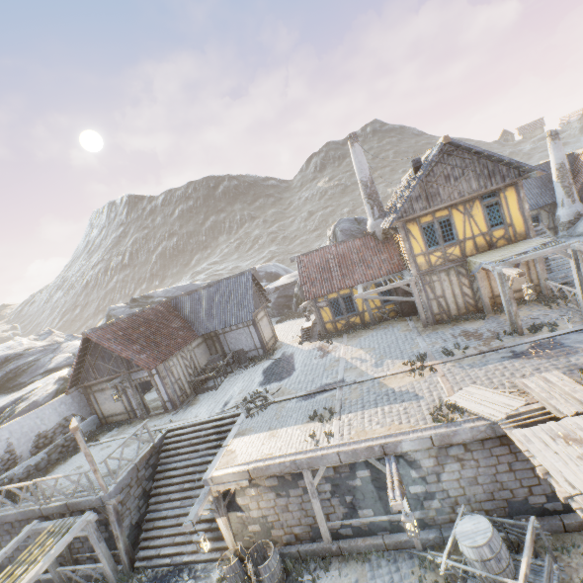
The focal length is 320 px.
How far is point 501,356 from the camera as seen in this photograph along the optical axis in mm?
11985

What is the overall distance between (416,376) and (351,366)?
3766 mm

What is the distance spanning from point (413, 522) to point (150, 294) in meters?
38.3

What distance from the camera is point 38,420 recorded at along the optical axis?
1742 centimetres

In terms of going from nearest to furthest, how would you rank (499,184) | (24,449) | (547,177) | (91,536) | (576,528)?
(576,528) < (91,536) < (499,184) < (24,449) < (547,177)

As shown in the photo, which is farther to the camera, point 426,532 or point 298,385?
point 298,385

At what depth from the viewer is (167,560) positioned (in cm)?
1232

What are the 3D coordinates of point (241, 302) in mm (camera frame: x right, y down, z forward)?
(-3474, 787, 22096)

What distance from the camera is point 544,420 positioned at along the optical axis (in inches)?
337

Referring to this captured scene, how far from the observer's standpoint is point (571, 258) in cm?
1248

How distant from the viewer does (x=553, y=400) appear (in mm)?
8568

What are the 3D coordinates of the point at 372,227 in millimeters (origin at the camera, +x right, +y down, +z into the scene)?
(5401, -4276, 21106)

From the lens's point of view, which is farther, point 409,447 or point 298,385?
point 298,385

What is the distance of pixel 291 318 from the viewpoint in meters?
30.5

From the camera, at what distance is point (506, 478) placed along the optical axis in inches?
357

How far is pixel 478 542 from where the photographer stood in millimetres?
7429

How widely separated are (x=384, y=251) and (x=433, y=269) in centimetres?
458

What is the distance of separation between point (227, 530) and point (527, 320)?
586 inches

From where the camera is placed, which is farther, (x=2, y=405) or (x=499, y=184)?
(x=2, y=405)

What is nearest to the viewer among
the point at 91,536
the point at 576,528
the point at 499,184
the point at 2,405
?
the point at 576,528

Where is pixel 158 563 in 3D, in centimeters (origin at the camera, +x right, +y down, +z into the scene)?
(-514, 1052, 1233)

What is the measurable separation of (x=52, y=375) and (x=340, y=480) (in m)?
26.4

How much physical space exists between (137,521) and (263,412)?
669 cm
